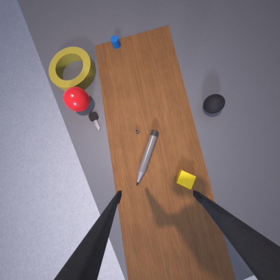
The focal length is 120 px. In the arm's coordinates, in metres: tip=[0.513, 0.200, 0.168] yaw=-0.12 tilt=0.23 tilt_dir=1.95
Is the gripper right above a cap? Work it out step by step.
Cap: pixel (115, 41)
Where the gripper would land: (155, 175)
Gap right in the picture ≈ -0.096 m
Gap up in the picture ≈ 0.332 m
Picture right, in the arm's axes = (cos(yaw), sin(yaw)) = (cos(-0.12), sin(-0.12)) = (0.993, -0.120)
Picture up, in the arm's axes = (-sin(yaw), cos(yaw)) = (0.120, 0.993)
Move = gap right × picture right + gap up × picture up = -0.096 × (0.993, -0.120) + 0.332 × (0.120, 0.993) = (-0.055, 0.341) m
New position = tip + move = (0.513, 0.200) + (-0.055, 0.341) = (0.458, 0.541) m
Length of the move = √((-0.055)² + 0.341²) = 0.345 m
Lined up (within 0.02 m)? 0.345 ≥ 0.02, so no
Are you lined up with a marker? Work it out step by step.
Marker: pixel (147, 154)
Where the gripper would land: (155, 175)
Gap right in the picture ≈ -0.017 m
Gap up in the picture ≈ 0.046 m
Picture right, in the arm's axes = (cos(yaw), sin(yaw)) = (cos(-0.12), sin(-0.12)) = (0.993, -0.120)
Picture up, in the arm's axes = (-sin(yaw), cos(yaw)) = (0.120, 0.993)
Move = gap right × picture right + gap up × picture up = -0.017 × (0.993, -0.120) + 0.046 × (0.120, 0.993) = (-0.011, 0.048) m
New position = tip + move = (0.513, 0.200) + (-0.011, 0.048) = (0.502, 0.248) m
Length of the move = √((-0.011)² + 0.048²) = 0.049 m
Lined up (within 0.02 m)? 0.049 ≥ 0.02, so no
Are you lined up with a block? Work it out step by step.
Block: pixel (185, 179)
Where the gripper would land: (155, 175)
Gap right in the picture ≈ 0.061 m
Gap up in the picture ≈ -0.004 m
Picture right, in the arm's axes = (cos(yaw), sin(yaw)) = (cos(-0.12), sin(-0.12)) = (0.993, -0.120)
Picture up, in the arm's axes = (-sin(yaw), cos(yaw)) = (0.120, 0.993)
Move = gap right × picture right + gap up × picture up = 0.061 × (0.993, -0.120) + (-0.004) × (0.120, 0.993) = (0.060, -0.011) m
New position = tip + move = (0.513, 0.200) + (0.060, -0.011) = (0.573, 0.189) m
Length of the move = √(0.060² + (-0.011)²) = 0.061 m
Lined up (within 0.02 m)? 0.061 ≥ 0.02, so no
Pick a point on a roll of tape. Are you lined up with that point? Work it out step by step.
Roll of tape: pixel (65, 61)
Where the gripper would land: (155, 175)
Gap right in the picture ≈ -0.238 m
Gap up in the picture ≈ 0.299 m
Picture right, in the arm's axes = (cos(yaw), sin(yaw)) = (cos(-0.12), sin(-0.12)) = (0.993, -0.120)
Picture up, in the arm's axes = (-sin(yaw), cos(yaw)) = (0.120, 0.993)
Move = gap right × picture right + gap up × picture up = -0.238 × (0.993, -0.120) + 0.299 × (0.120, 0.993) = (-0.200, 0.325) m
New position = tip + move = (0.513, 0.200) + (-0.200, 0.325) = (0.313, 0.525) m
Length of the move = √((-0.200)² + 0.325²) = 0.382 m
Lined up (within 0.02 m)? 0.382 ≥ 0.02, so no
